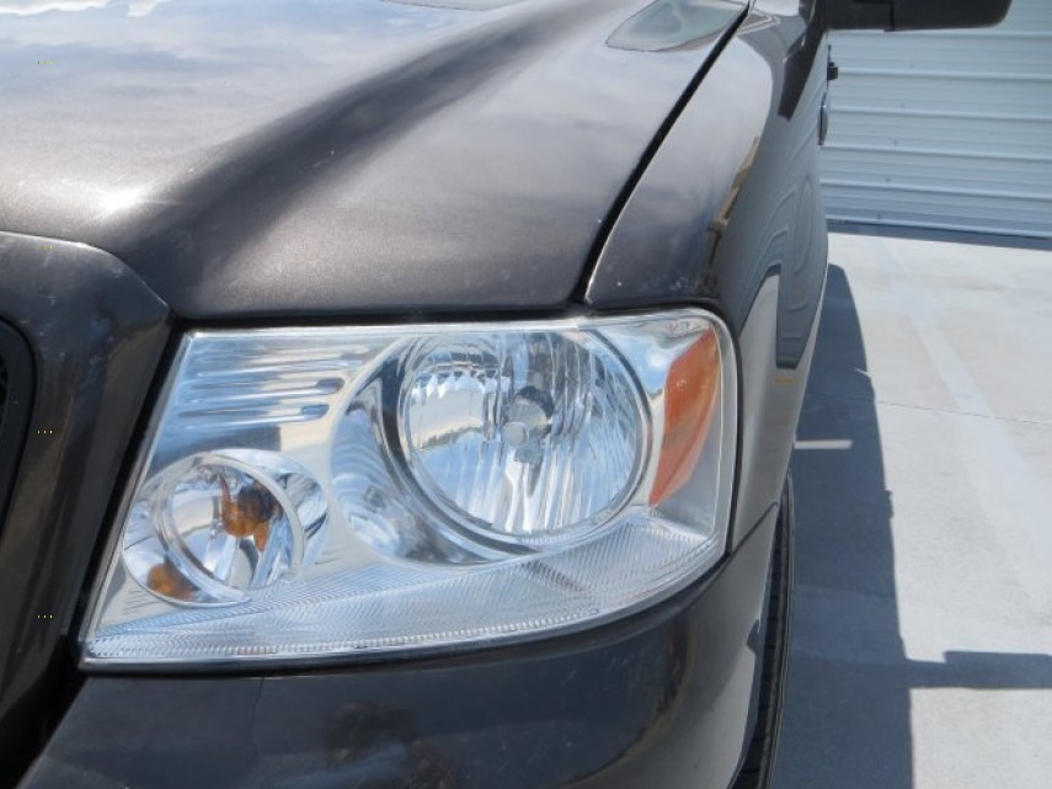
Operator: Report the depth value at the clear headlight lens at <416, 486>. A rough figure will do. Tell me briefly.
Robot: The depth is 5 feet.
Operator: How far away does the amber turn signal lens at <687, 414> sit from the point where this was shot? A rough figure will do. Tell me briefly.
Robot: I'd estimate 5 feet.
